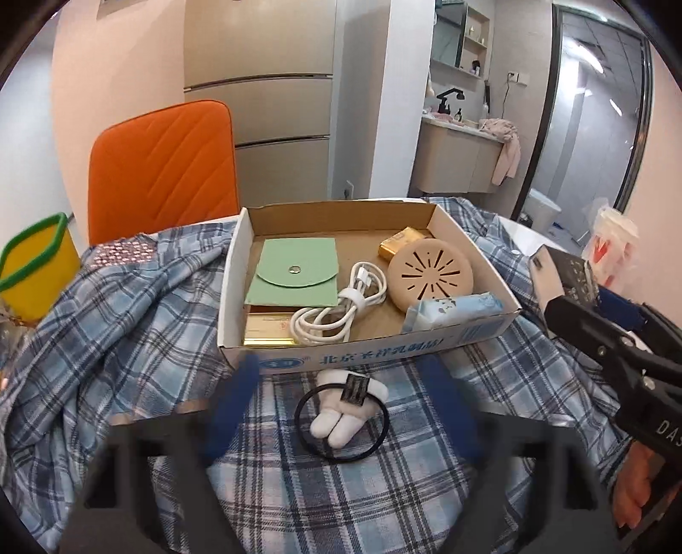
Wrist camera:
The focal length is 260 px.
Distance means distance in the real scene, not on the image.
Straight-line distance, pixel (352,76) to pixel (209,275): one thousand three hundred seventeen millimetres.
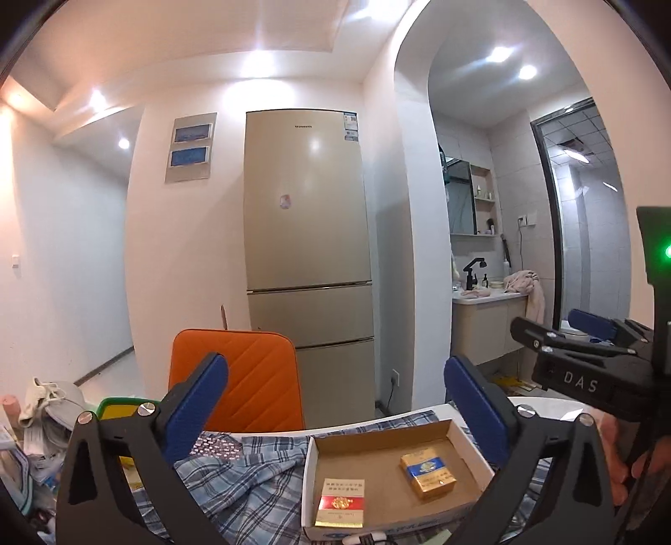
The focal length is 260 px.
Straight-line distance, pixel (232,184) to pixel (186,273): six hundred five millimetres.
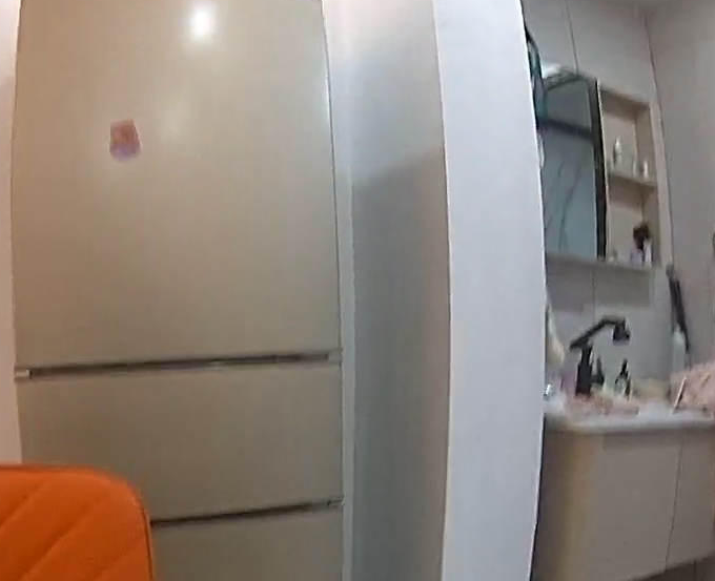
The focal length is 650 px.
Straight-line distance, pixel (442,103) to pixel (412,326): four hundred sixty-eight millimetres.
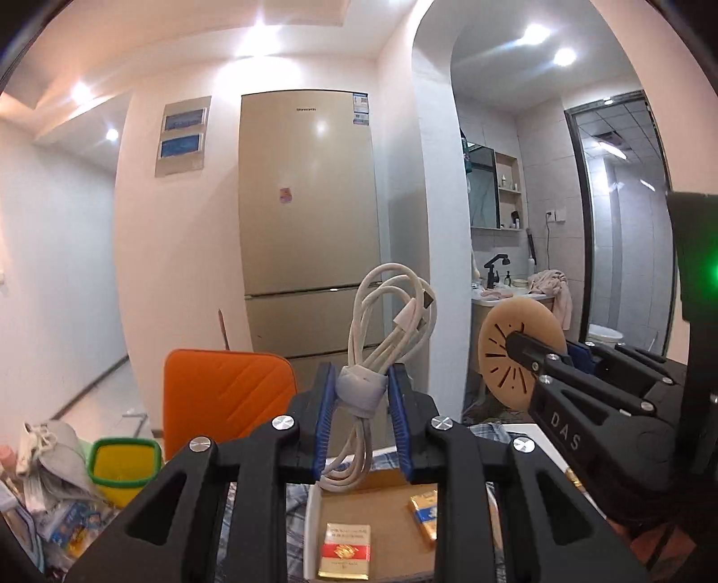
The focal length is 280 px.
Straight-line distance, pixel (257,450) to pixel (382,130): one thousand seven hundred sixty-seven millimetres.
